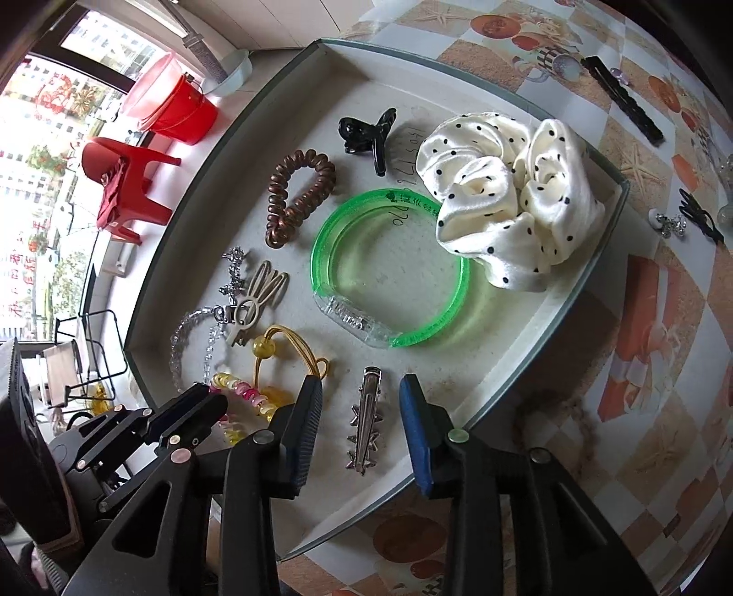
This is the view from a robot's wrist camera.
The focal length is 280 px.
sensor-to-silver star hair clip at [364, 424] distance:
138 millimeters
sensor-to-tray at [541, 330] distance:
96 millimeters
distant one of the spot at [143, 357], the spot at [422, 341]:
the spot at [143, 357]
the spot at [193, 444] distance from viewpoint:
132 millimeters
lens-to-spot at [281, 476] distance:
67 millimeters
